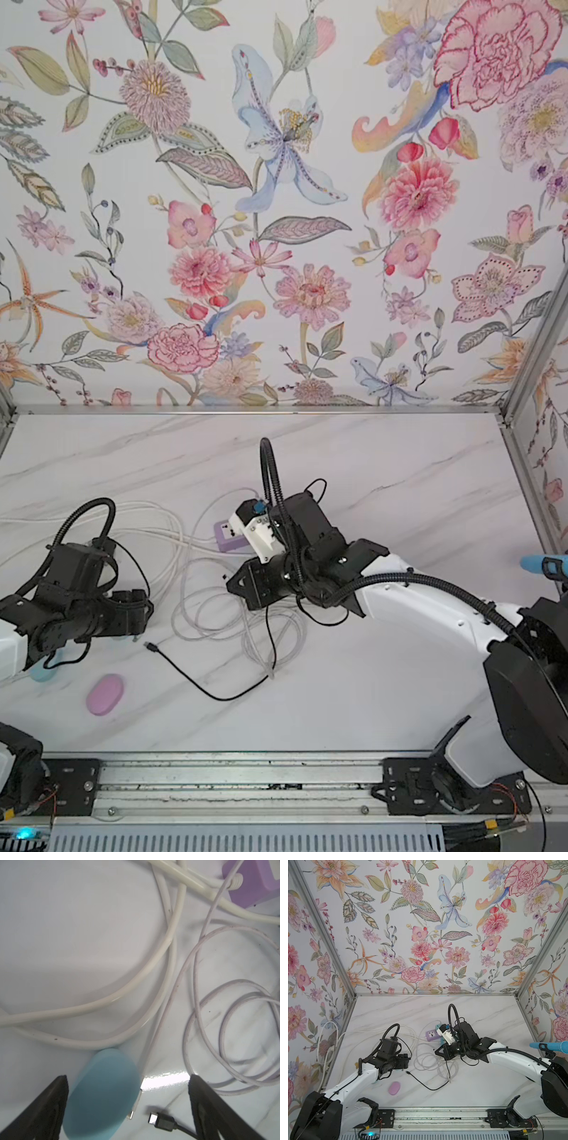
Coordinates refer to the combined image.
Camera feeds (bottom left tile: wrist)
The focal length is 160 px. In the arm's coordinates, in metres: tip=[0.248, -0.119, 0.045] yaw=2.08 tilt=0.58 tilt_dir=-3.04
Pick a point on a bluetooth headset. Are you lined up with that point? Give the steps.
Bluetooth headset: at (101, 1092)
Where the gripper would land: (127, 1080)
Offset right in the picture: about -0.017 m
Offset up in the picture: about -0.003 m
Picture right, in the arm's axes = (cos(yaw), sin(yaw)) = (cos(2.08), sin(2.08)) = (-0.487, 0.873)
Picture up, in the arm's axes = (-sin(yaw), cos(yaw)) = (-0.873, -0.487)
Move = offset right * picture right + offset up * picture up = -0.017 * (-0.487, 0.873) + (-0.003) * (-0.873, -0.487) = (0.011, -0.013) m
Goal = tip + move = (0.248, -0.119) + (0.011, -0.013) = (0.259, -0.132) m
Length of the move = sqrt(0.011^2 + (-0.013)^2) = 0.017 m
Lined up (within 0.02 m)? 0.017 < 0.02, so yes
